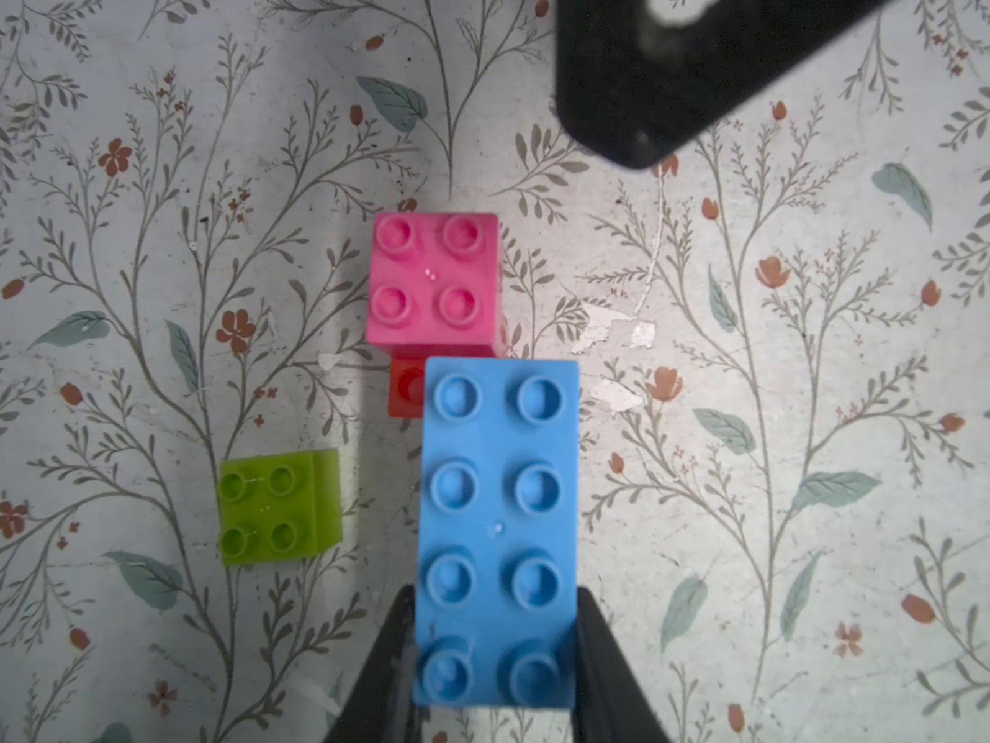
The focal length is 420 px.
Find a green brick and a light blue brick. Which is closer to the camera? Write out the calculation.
Green brick: at (277, 492), depth ≈ 13.2 cm
Light blue brick: at (496, 586), depth ≈ 7.9 cm
Compare the depths: 7.9 < 13.2
Closer to the camera: light blue brick
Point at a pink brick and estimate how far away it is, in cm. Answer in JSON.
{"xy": [434, 312], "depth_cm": 10.1}
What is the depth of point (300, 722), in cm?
14.5
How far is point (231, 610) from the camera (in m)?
0.15
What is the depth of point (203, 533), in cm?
15.5
